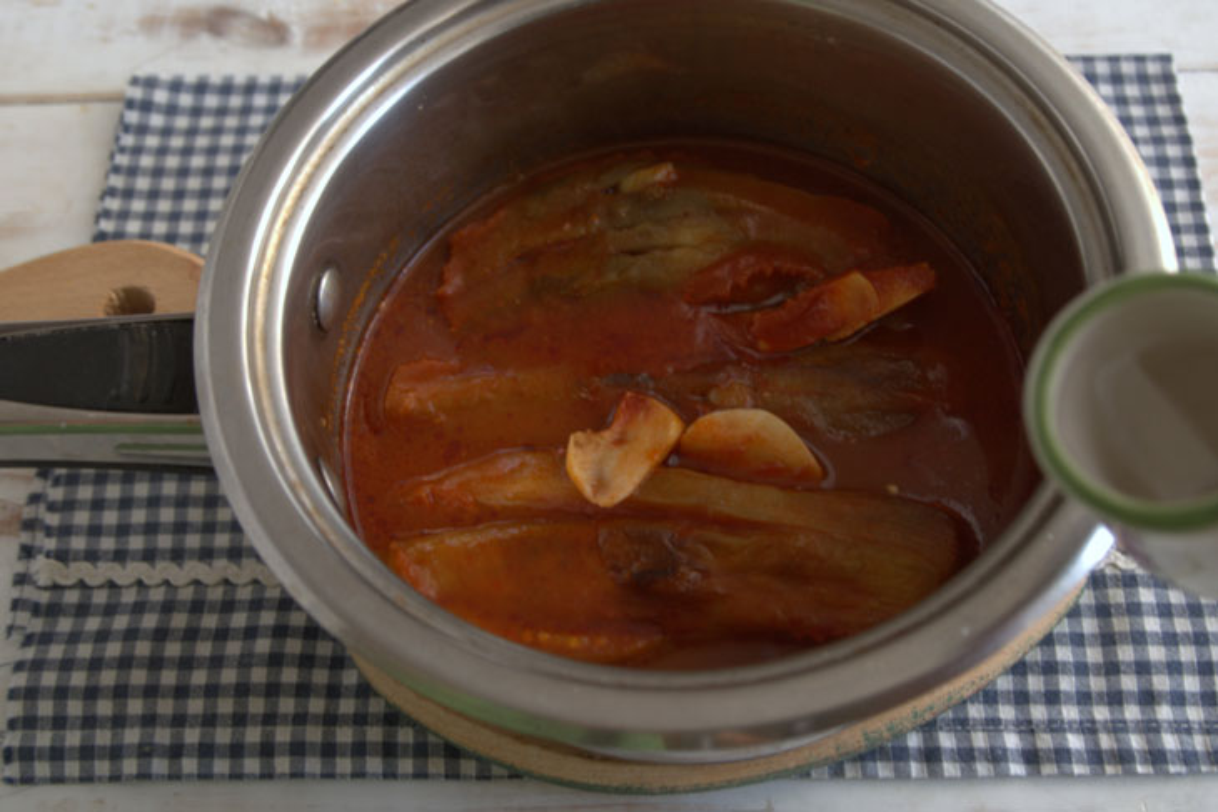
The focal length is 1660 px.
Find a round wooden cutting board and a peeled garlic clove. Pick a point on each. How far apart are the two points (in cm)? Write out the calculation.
Round wooden cutting board: at (698, 774), depth ≈ 37.4 cm
Peeled garlic clove: at (749, 446), depth ≈ 39.0 cm
Difference in the image plane ≈ 7.5 cm
Depth difference = 39.0 - 37.4 = 1.6 cm
Straight-line distance = sqrt(difference in the image plane^2 + depth difference^2) = sqrt(7.5^2 + 1.6^2) = 7.7 cm
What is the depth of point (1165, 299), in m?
0.288
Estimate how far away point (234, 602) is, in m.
0.430
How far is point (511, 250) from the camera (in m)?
0.431
